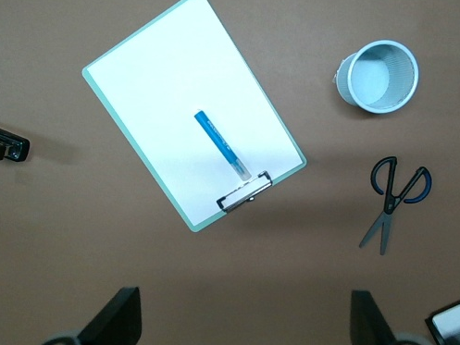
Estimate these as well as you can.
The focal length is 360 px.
Where does the blue marker located at column 201, row 117 lie vertically with respect to the gripper's line of approach, according to the wrist camera? A rough figure will do. Reply in plain English.

Go 4 inches up.

how much further forward from the fingertips to the blue marker located at column 201, row 117
A rough figure will do. Reply in plain English.

16 inches forward.

Left or right: which way must the jaws travel to line up with the blue marker located at column 201, row 117? Reply in plain English.

Left for the blue marker located at column 201, row 117.

